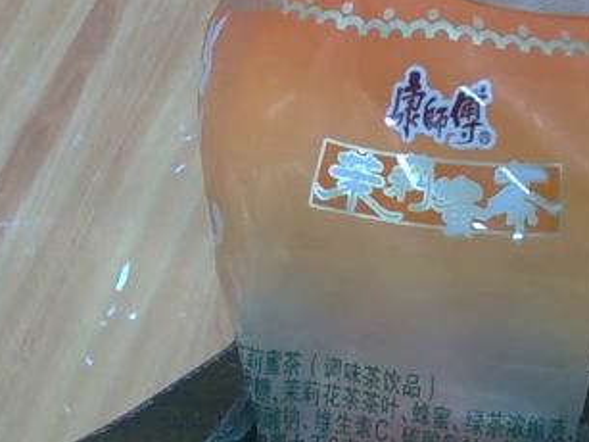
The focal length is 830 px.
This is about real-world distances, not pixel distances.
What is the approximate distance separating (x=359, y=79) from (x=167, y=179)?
0.200 metres

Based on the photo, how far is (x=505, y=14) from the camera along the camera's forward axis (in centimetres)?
7.6

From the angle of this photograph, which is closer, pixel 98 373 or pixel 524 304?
pixel 524 304

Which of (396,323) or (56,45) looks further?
(56,45)

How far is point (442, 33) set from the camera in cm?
7.6

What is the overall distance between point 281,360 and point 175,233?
0.185m

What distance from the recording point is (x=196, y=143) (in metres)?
0.274

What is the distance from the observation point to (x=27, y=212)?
28.4 centimetres

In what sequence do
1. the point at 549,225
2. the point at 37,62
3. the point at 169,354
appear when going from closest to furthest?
the point at 549,225, the point at 169,354, the point at 37,62

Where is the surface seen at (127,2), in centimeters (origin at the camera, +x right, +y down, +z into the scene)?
(-5.8, -7.7, 30.4)

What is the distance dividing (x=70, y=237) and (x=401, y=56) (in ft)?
0.704

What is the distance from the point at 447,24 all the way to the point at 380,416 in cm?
3.8

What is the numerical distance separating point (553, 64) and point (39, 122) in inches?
9.75

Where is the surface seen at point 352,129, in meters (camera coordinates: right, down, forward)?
(0.006, -0.009, 0.078)

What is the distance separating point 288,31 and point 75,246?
20.6cm

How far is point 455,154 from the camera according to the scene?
0.247ft

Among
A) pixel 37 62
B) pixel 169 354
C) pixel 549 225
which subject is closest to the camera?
pixel 549 225

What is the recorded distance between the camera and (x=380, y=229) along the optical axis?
3.03 inches

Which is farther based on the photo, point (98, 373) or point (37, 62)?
point (37, 62)

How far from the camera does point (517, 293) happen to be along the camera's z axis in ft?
0.245

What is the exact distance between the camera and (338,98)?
7.8 cm

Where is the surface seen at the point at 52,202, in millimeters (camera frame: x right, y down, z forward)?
(-77, -6, 282)

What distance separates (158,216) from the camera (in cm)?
26.8
